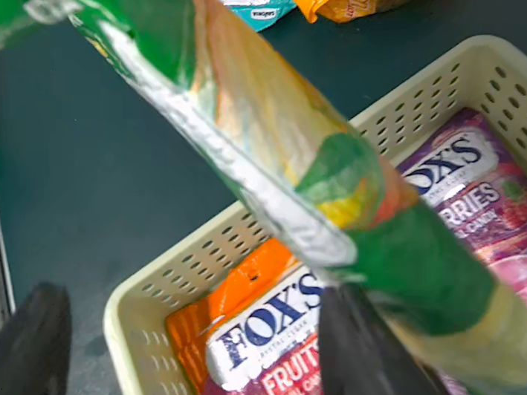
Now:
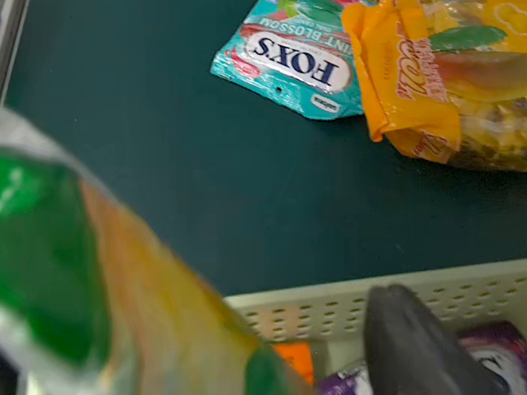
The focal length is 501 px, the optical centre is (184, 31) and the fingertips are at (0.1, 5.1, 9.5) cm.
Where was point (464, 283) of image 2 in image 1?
[415, 90]
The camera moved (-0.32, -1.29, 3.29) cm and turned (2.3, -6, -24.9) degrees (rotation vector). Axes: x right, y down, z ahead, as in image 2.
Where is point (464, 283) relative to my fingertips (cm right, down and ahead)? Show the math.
In image 1: (415, 90)
Lens distortion: small, but non-square pixels can throw off triangulation
Depth ≈ 27.5 cm
Right of the camera ≈ 15.4 cm
Down from the camera ≈ 13.0 cm
Offset = (right, down, depth) - fingertips = (15.4, 13.0, 27.5) - (0.1, 5.1, 9.5) = (15.3, 7.9, 18.0) cm
Between the fingers? no
